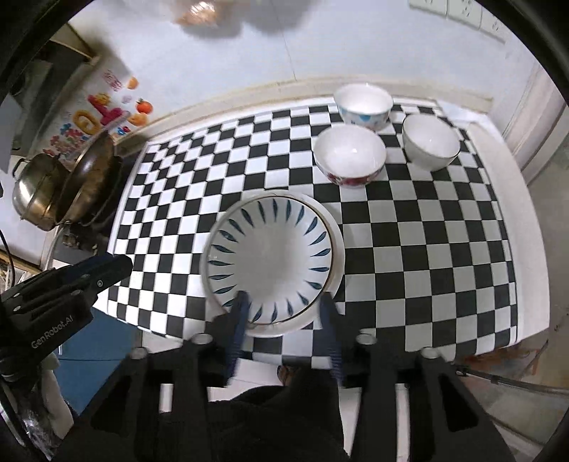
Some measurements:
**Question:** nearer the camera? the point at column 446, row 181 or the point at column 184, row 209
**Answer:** the point at column 446, row 181

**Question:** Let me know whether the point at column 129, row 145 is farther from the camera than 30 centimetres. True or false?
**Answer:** true

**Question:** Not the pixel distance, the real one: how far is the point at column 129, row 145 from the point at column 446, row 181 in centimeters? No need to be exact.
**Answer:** 96 centimetres

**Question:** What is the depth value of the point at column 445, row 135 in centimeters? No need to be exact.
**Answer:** 30 centimetres

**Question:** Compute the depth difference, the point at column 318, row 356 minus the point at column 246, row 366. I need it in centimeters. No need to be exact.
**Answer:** -74 centimetres

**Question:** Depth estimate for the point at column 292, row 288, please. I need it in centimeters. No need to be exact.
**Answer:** 29 centimetres

